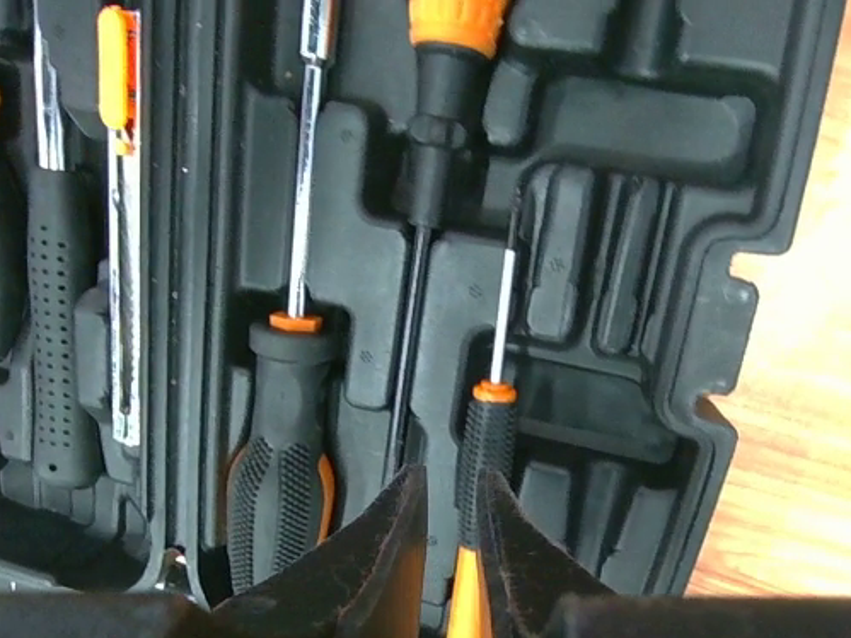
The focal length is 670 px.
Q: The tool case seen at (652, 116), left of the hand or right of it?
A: right
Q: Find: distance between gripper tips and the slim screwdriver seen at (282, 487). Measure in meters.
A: 0.064
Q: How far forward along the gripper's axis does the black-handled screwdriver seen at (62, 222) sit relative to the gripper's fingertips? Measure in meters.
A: 0.089
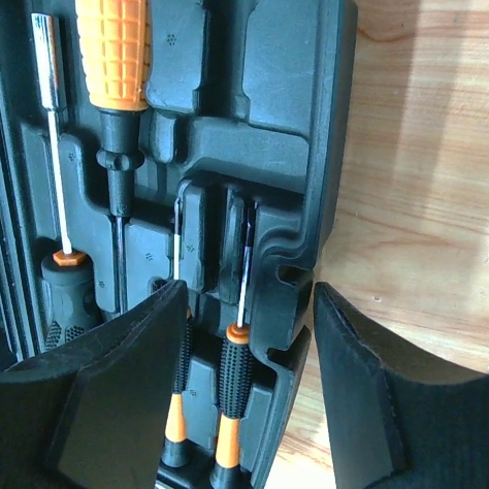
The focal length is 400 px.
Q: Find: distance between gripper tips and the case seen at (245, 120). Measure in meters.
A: 0.062
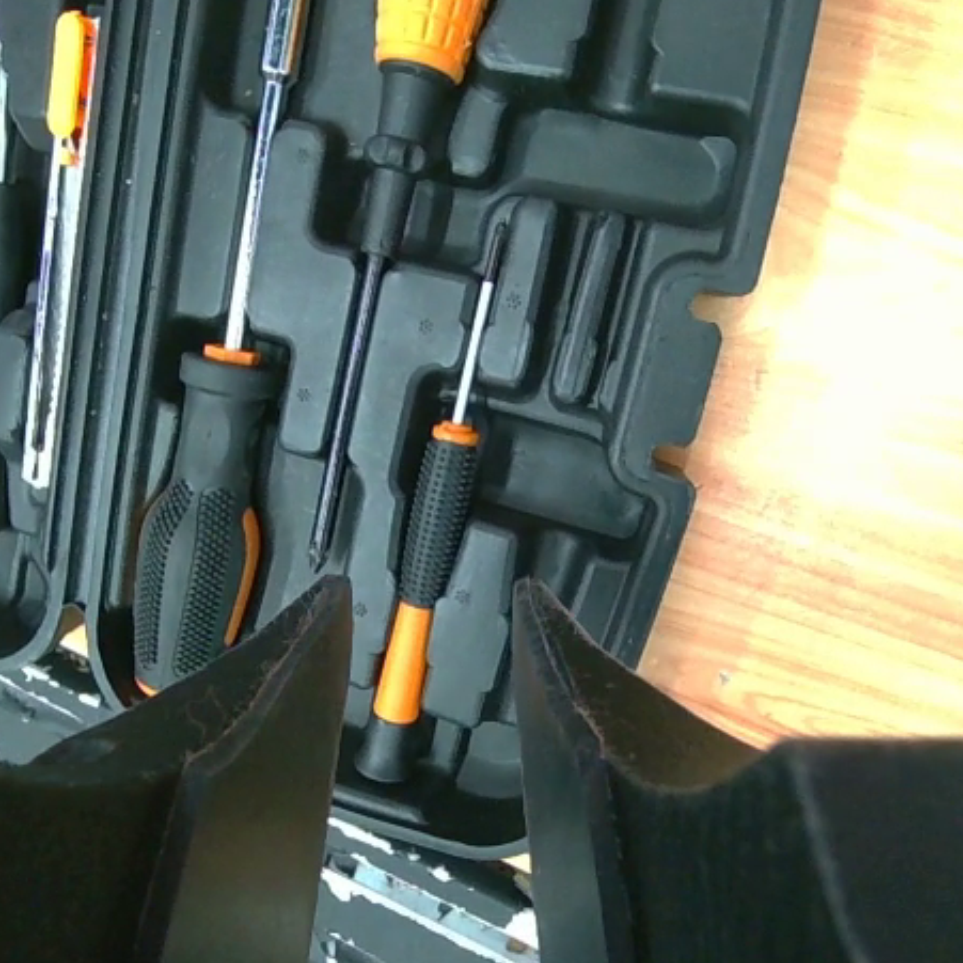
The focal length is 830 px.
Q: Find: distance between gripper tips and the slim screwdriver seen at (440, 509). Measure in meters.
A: 0.054
